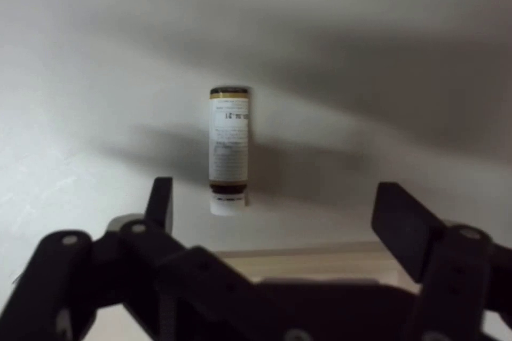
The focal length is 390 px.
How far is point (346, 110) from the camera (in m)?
0.263
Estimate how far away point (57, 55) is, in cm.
23.8
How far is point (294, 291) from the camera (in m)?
0.093
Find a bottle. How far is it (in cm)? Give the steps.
Location: (228, 166)
Opposite edges: (228, 215), (229, 86)
Size in the image = sqrt((229 - 228)**2 + (215 - 86)**2) = 129 px
Real size ~ 8.3 cm
Depth = focal length * real size / size in the image = 390 * 8.3 / 129 = 25.1 cm
